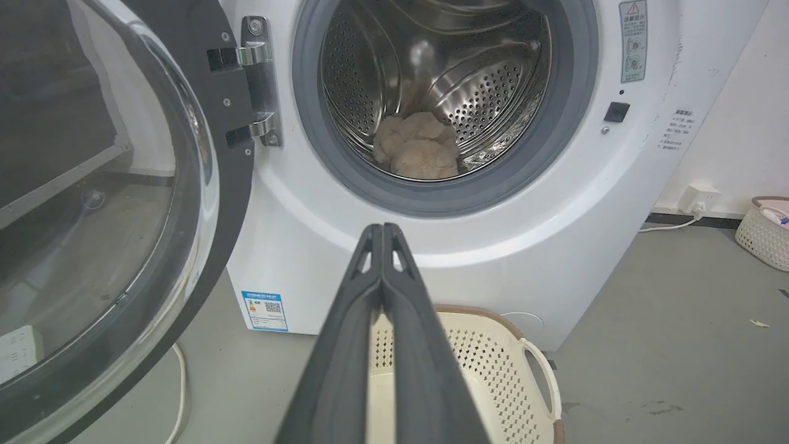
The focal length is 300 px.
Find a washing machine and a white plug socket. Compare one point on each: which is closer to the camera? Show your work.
Washing machine: at (193, 116), depth: about 19.4 cm
White plug socket: at (699, 195), depth: about 94.4 cm
Comparison: 19.4 < 94.4
Closer: washing machine
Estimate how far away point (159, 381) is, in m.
0.520
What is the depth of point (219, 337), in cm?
59.6
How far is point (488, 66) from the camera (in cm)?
66.7
